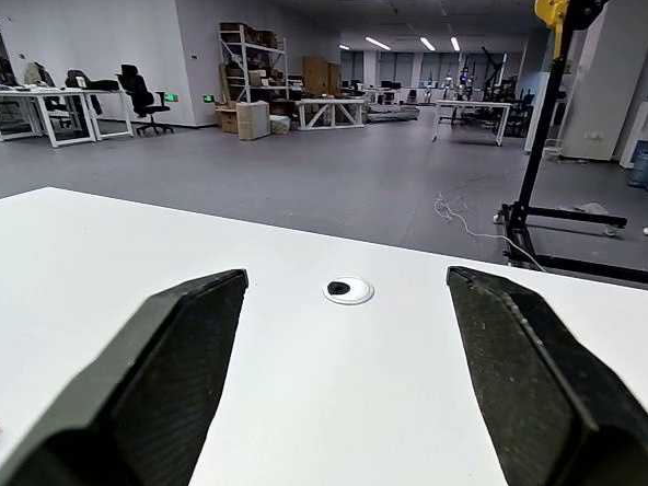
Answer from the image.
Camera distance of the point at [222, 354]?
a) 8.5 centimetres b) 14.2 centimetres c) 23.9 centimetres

a) 8.5 centimetres

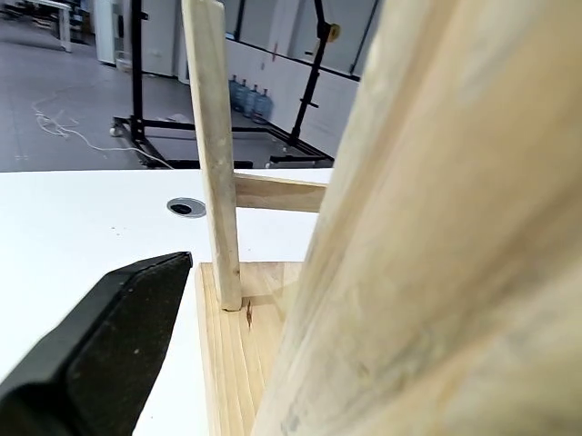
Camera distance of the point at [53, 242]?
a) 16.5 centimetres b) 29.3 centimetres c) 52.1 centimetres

b) 29.3 centimetres

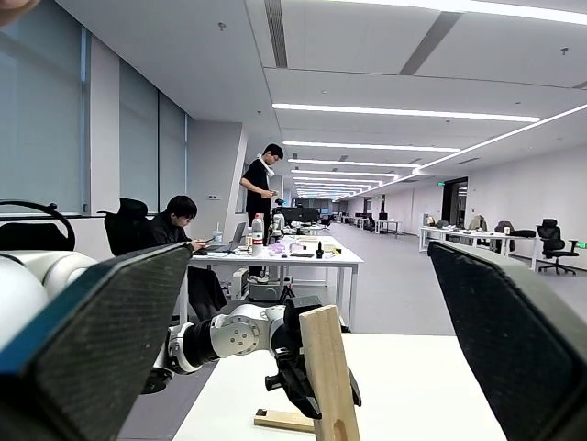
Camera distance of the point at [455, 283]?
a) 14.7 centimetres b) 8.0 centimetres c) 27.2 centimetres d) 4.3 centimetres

b) 8.0 centimetres

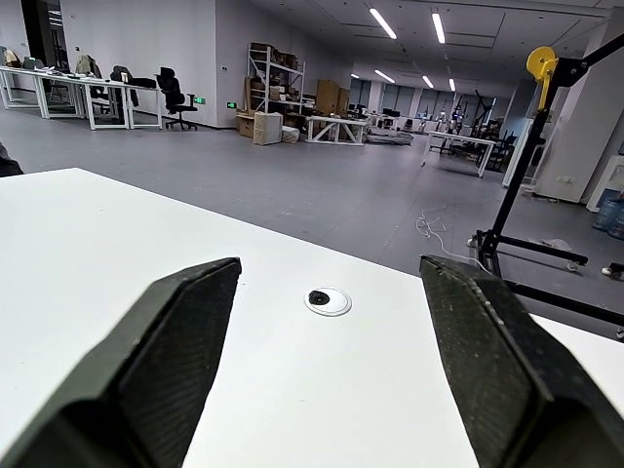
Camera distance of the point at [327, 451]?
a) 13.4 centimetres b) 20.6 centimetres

b) 20.6 centimetres

